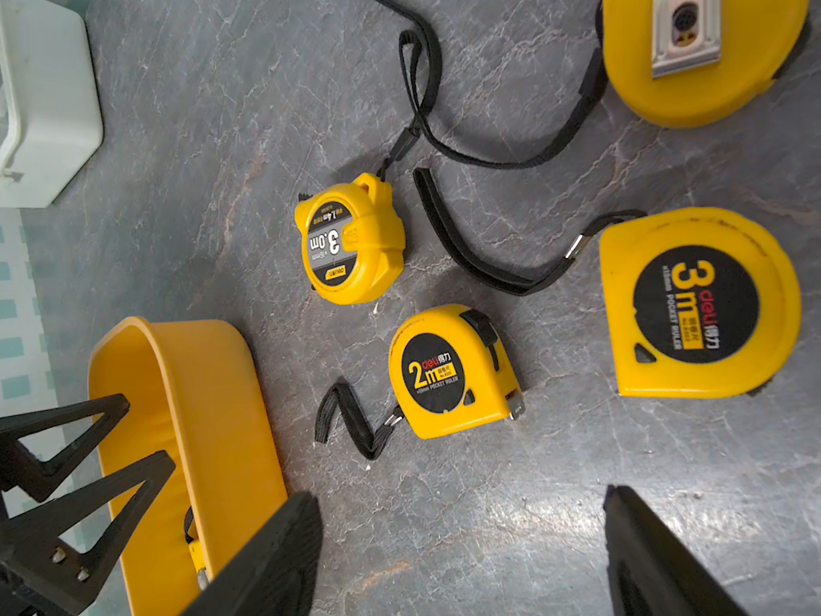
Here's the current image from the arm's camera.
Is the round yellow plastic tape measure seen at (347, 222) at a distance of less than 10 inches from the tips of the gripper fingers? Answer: yes
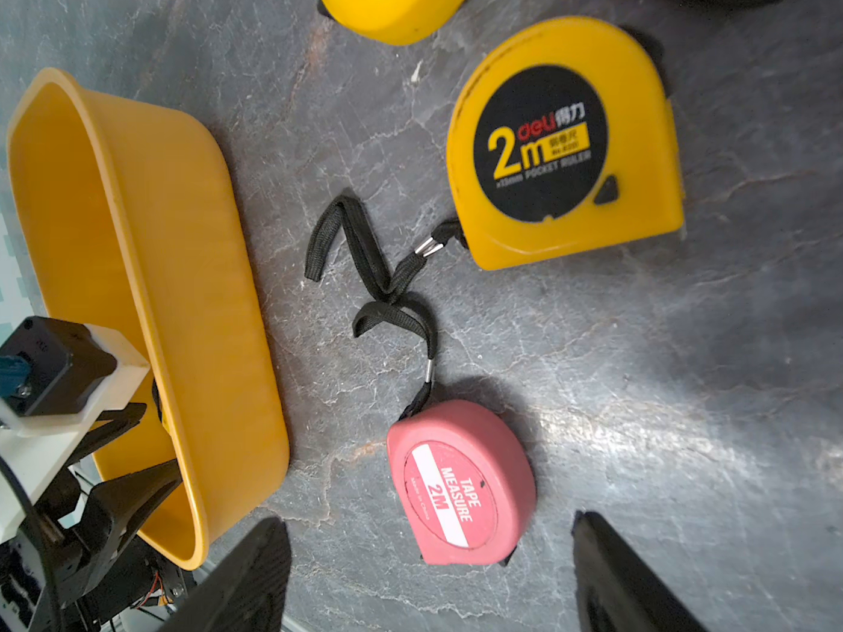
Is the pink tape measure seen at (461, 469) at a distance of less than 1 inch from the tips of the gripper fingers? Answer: no
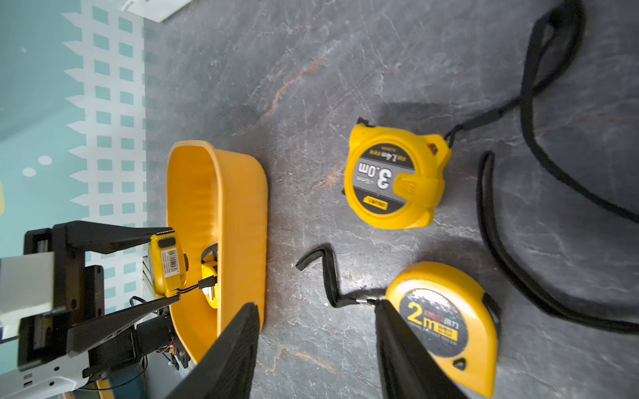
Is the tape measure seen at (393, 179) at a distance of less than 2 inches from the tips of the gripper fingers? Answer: no
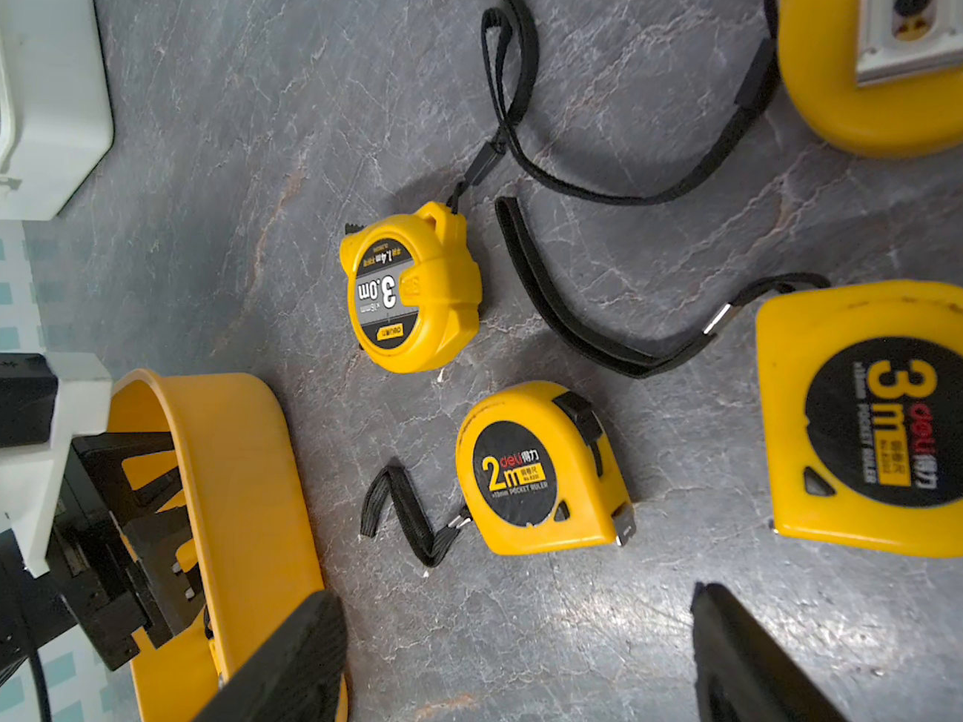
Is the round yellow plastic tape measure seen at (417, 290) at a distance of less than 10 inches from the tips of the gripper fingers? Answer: yes
